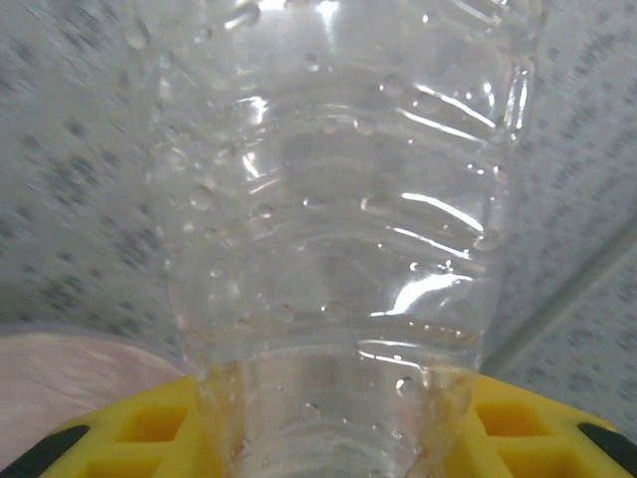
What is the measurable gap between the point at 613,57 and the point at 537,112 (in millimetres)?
96

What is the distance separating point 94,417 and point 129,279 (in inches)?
14.49

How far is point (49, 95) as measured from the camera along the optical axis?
270mm

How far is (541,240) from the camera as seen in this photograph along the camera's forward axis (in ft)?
2.088

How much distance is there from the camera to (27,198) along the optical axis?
0.310m

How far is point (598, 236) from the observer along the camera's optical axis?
69.8 cm

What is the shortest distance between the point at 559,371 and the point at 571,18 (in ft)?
2.211

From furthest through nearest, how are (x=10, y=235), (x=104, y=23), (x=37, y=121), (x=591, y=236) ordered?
(x=591, y=236) → (x=10, y=235) → (x=37, y=121) → (x=104, y=23)

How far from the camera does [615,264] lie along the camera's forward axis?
28.15 inches

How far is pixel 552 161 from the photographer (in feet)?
1.682

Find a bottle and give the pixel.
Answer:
[338,250]

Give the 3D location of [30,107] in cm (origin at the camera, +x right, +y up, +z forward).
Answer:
(-20.5, 9.3, 27.0)

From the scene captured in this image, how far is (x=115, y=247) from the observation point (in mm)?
368

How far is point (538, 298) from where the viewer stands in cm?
78.3

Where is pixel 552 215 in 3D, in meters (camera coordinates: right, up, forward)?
(0.356, 0.037, 0.600)

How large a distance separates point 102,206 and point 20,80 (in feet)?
0.363

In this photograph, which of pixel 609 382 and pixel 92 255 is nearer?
pixel 92 255

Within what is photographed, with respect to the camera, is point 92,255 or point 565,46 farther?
point 565,46
